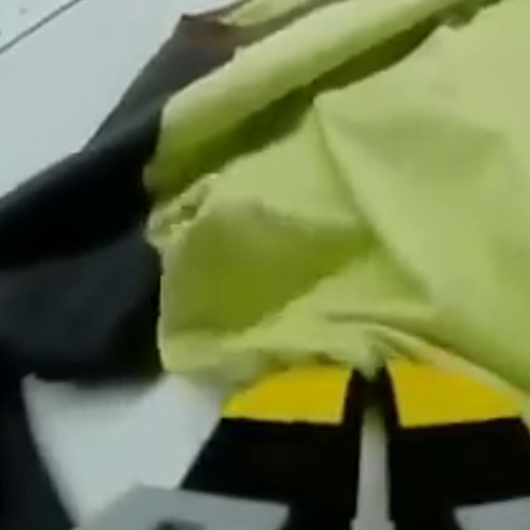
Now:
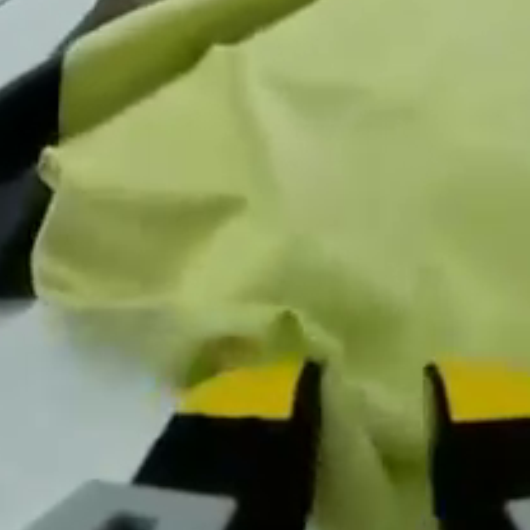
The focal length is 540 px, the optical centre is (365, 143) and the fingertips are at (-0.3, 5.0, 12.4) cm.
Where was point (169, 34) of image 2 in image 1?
[277, 81]
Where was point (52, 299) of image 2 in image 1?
[181, 371]
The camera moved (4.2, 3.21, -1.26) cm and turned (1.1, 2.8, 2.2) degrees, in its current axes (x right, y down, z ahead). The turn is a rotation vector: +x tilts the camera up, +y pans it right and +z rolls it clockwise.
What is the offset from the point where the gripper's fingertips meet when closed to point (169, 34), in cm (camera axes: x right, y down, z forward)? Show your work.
Match in image 1: (277, 81)
Lens distortion: too large to triangulate
Depth by eye ≈ 23.4 cm
Right of the camera ≈ -9.1 cm
Down from the camera ≈ -5.0 cm
Offset = (right, down, depth) − fingertips = (-9.1, -5.0, 23.4) − (-0.3, 5.0, 12.4) = (-8.8, -10.0, 11.0) cm
Would closing now pinch that exact spot? no
